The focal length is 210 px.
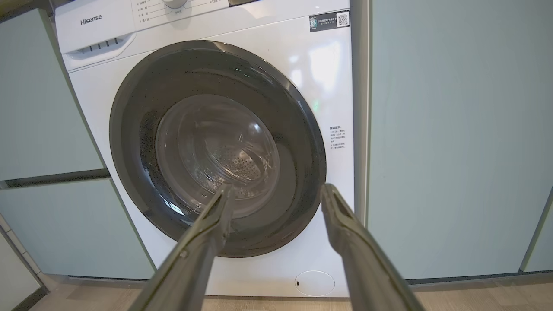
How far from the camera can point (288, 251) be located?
1.815ft

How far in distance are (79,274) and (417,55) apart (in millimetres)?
1243

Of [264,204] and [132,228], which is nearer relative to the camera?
[264,204]

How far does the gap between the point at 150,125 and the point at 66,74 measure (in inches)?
8.91

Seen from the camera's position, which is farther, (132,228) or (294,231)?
(132,228)

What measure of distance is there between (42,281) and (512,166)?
1.609 meters

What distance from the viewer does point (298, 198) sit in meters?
0.458

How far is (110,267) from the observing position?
714 millimetres

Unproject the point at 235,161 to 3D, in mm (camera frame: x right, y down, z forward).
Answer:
(-93, 20, 504)

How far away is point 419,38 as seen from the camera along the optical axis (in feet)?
1.218

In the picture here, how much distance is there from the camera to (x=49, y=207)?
63.6 centimetres

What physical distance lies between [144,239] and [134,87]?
1.456ft

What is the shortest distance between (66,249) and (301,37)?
3.300ft

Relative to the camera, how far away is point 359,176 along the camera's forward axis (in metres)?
0.472

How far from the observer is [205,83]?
1.368 ft

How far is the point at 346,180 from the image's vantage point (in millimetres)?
464

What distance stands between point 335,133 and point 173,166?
0.389 meters

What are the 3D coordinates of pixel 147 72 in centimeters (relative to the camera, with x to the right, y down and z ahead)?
(-24.7, -15.6, 40.8)

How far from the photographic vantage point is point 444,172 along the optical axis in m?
0.451

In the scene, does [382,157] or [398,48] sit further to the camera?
[382,157]

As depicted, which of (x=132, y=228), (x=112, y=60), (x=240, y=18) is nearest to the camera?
(x=240, y=18)

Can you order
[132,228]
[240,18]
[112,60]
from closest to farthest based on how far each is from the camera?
[240,18] → [112,60] → [132,228]

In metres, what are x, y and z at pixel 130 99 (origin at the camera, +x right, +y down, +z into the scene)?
(-0.298, -0.110, 0.434)
